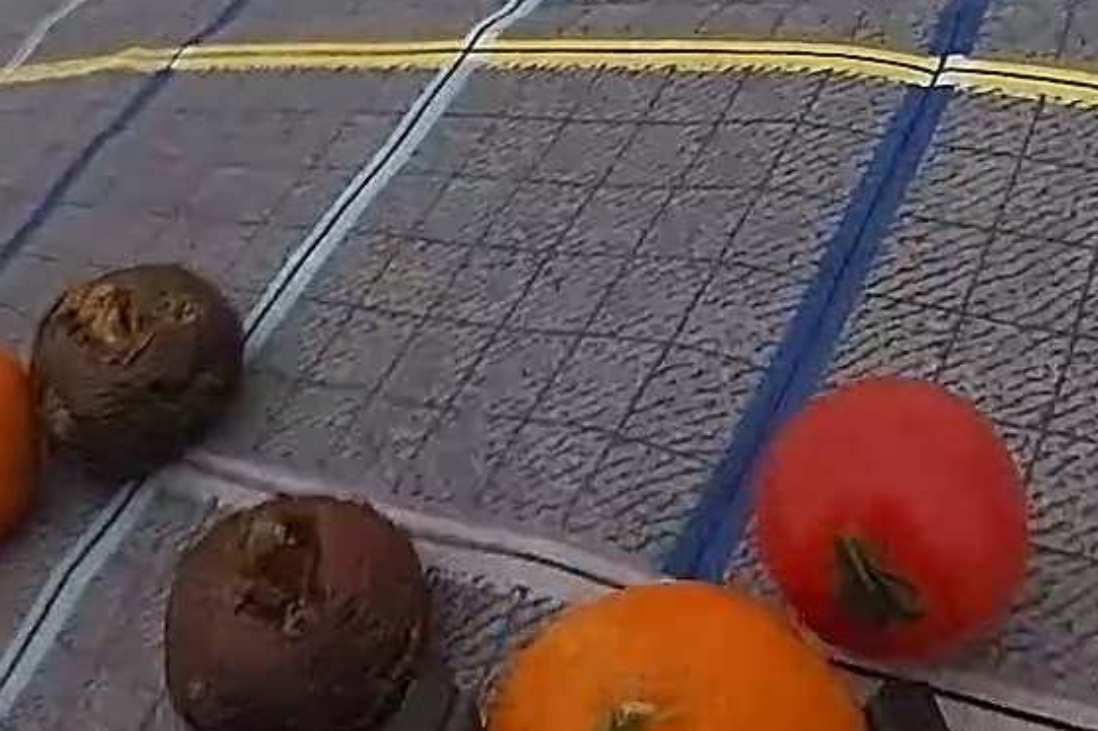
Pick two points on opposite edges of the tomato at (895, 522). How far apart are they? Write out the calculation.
True size ~ 3.0 cm
Endpoints: (818, 396), (969, 641)
Apparent size = sqrt((969 - 818)**2 + (641 - 396)**2) = 288 px
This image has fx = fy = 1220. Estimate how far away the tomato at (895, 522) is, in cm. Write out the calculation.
Depth = focal length * true size / apparent size = 1220 * 3.0 / 288 = 12.7 cm
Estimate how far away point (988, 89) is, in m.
0.195
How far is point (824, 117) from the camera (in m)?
0.201
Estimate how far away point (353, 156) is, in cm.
23.7
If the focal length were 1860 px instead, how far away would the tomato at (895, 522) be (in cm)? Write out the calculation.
Depth = focal length * true size / apparent size = 1860 * 3.0 / 288 = 19.4 cm
